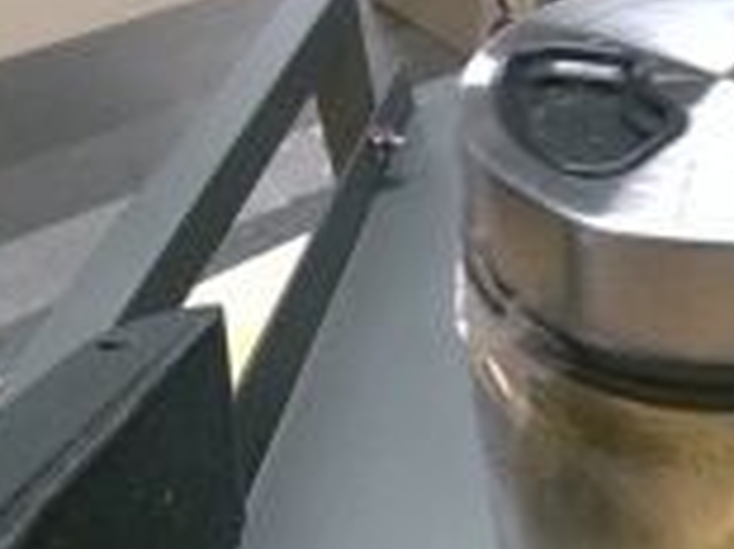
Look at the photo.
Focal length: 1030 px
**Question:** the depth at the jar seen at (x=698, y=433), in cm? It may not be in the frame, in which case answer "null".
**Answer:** 9.8 centimeters

